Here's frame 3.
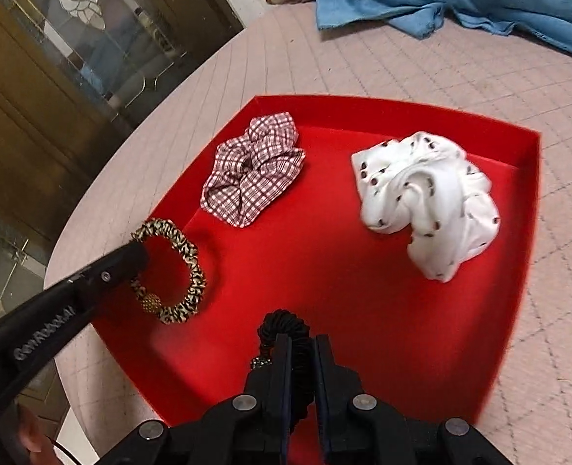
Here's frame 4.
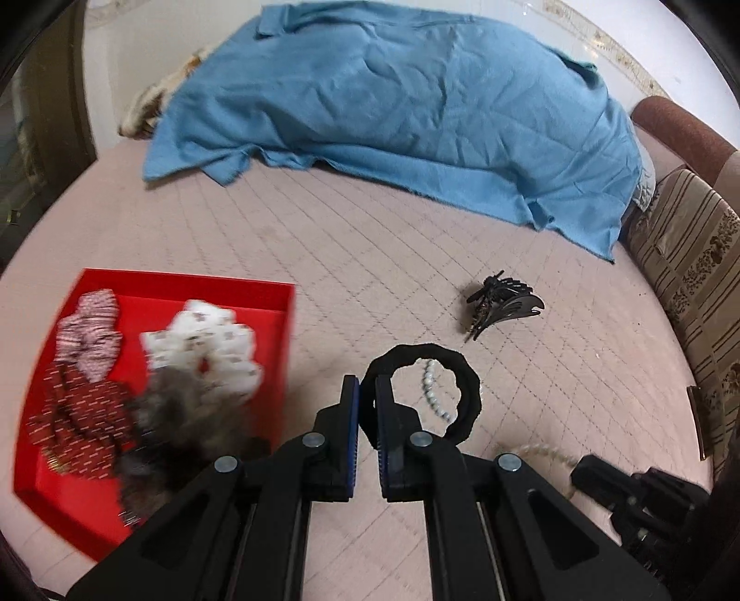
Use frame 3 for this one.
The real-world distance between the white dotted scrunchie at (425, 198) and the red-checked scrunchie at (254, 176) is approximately 12 cm.
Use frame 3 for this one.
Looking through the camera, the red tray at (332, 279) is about 16 cm away.
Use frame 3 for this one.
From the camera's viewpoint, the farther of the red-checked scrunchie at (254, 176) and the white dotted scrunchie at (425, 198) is the red-checked scrunchie.
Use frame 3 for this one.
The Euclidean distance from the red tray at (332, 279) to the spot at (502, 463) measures 13 cm.
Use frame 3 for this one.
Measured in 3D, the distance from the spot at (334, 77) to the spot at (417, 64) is 9 cm.
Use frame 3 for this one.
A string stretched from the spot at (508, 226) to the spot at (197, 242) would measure 21 cm.
